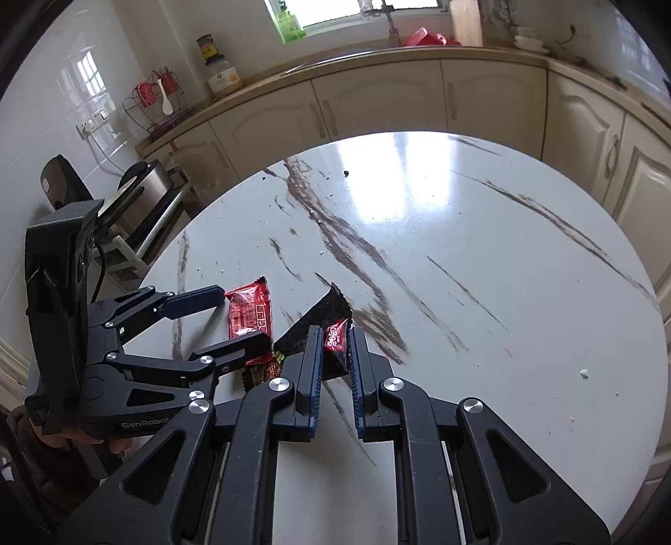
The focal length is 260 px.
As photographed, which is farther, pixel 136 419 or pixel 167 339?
pixel 167 339

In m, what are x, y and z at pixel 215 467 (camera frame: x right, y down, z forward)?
(-0.035, 0.059, 0.055)

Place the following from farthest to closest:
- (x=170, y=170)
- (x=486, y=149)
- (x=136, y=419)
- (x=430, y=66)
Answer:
(x=170, y=170) → (x=430, y=66) → (x=486, y=149) → (x=136, y=419)

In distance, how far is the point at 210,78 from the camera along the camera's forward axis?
3.123 feet

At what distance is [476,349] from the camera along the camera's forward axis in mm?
133

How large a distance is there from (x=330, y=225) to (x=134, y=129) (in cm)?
125.6

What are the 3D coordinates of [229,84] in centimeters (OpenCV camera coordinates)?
(-52.4, -95.0, 99.4)

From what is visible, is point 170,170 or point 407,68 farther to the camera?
point 170,170

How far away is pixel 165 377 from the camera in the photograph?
0.108 meters

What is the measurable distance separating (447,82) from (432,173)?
672mm

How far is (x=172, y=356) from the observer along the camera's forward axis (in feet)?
0.633

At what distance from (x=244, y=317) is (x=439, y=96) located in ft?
2.867

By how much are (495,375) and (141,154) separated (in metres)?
1.399

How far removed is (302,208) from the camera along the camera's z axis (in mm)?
267

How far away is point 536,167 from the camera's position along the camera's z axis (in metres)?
0.215

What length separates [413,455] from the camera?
51 millimetres

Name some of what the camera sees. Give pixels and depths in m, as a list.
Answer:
- red wrapper (248,315): 0.178 m
- steel appliance (142,188): 0.651 m
- black packet (330,322): 0.135 m
- table (461,294): 0.158 m

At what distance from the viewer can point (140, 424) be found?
7.9cm
